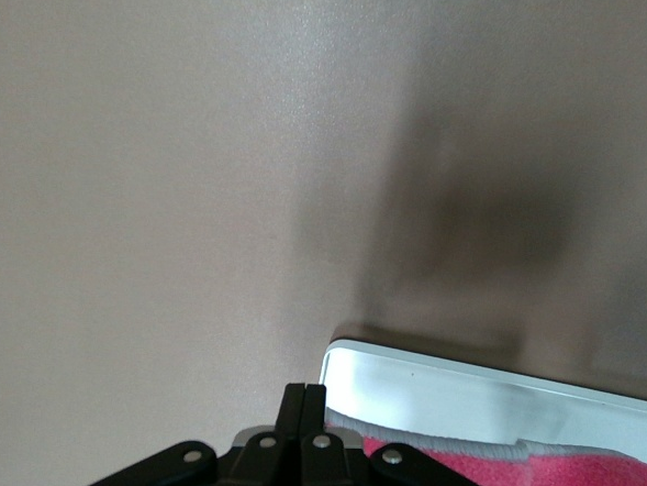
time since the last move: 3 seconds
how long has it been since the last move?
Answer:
3 seconds
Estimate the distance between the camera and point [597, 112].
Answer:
7.0 inches
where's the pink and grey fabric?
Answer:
inside the white container
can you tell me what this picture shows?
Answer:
a black gripper is in front of a plain greyish-beige surface, with part of a white container holding pink and grey fabric at the lower right.
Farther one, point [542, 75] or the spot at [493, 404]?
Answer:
the spot at [493, 404]
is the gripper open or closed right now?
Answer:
the gripper looks closed.
